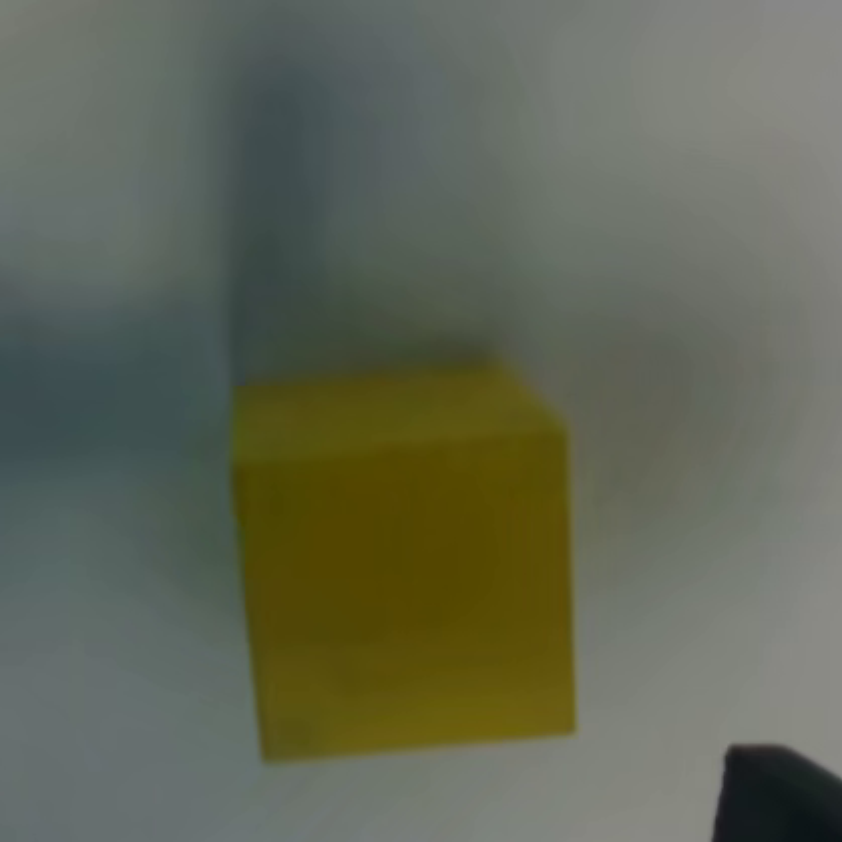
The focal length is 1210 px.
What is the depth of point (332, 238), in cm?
17.4
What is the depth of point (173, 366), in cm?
18.1
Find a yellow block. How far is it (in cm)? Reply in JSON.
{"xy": [402, 513], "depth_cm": 14.7}
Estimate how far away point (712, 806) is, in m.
0.203
